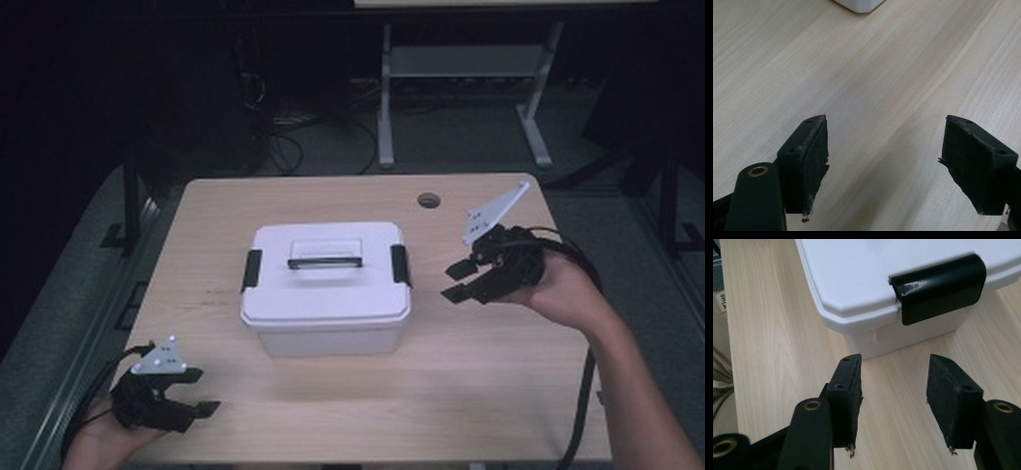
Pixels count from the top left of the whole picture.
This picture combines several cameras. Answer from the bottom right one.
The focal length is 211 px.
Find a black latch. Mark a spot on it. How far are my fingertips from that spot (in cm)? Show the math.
Where the fingertips would meet: pixel (890, 367), depth ~ 11.2 cm
Black latch: pixel (937, 287), depth ~ 14.9 cm
Forward = object depth - fingertip depth = 14.9 - 11.2 = 3.7 cm
Right of the fingertips ~ 3.6 cm
Down from the fingertips ~ -5.4 cm
Distance = sqrt(forward**2 + right**2 + down**2) = sqrt(3.7**2 + 3.6**2 + (-5.4)**2) = 7.5 cm
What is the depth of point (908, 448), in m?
0.25
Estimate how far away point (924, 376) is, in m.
0.28
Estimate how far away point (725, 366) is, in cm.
40.1
